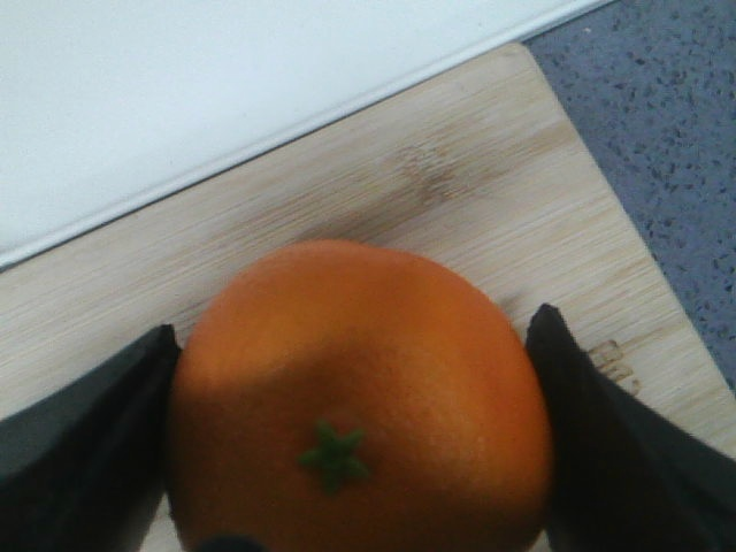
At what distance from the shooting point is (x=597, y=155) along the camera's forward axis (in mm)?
172

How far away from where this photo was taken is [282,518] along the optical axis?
80 mm

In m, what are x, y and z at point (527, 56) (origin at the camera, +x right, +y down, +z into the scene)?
(0.045, -0.055, 0.162)

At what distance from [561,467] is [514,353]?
0.020 m

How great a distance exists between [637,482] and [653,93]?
13.8 centimetres

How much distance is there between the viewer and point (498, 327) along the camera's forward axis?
0.337ft

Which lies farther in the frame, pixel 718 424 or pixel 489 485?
pixel 718 424

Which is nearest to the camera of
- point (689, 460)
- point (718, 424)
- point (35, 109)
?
point (689, 460)

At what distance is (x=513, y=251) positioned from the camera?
15.2 centimetres

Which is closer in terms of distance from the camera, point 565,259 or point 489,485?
point 489,485

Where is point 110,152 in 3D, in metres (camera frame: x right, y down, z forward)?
(-0.077, -0.029, 0.168)

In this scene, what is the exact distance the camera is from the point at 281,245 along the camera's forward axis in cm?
15.2

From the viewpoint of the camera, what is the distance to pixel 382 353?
8.5cm

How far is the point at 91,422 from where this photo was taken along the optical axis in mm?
78

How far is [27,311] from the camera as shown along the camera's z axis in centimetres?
14.6

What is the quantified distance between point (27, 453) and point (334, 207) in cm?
9.9

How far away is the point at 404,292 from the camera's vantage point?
0.093 meters

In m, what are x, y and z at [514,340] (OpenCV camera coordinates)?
(0.027, 0.017, 0.105)

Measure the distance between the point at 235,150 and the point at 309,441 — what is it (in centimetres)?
10.2

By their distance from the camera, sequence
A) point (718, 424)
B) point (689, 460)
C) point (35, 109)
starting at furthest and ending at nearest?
1. point (35, 109)
2. point (718, 424)
3. point (689, 460)

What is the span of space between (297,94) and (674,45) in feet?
0.393

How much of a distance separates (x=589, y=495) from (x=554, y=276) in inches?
2.80

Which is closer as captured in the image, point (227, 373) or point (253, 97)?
point (227, 373)
